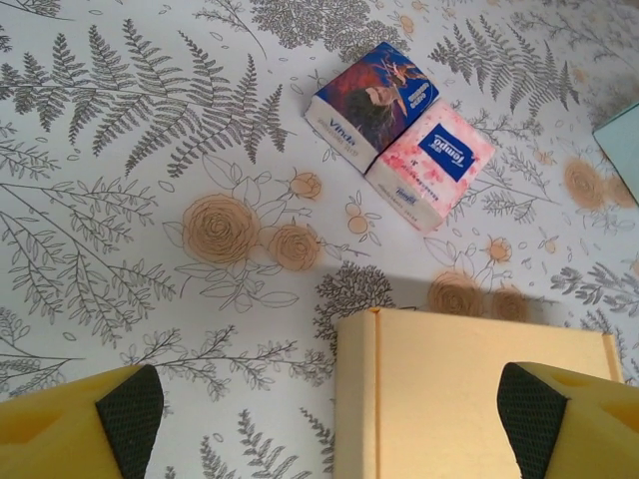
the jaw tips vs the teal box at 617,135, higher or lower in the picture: Lower.
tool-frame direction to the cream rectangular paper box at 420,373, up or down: Down.
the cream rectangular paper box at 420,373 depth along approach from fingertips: 61 millimeters.
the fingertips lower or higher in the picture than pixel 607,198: Lower.
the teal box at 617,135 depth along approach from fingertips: 261 millimeters.
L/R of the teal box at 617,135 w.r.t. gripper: Right.
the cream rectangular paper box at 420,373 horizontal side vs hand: Right.
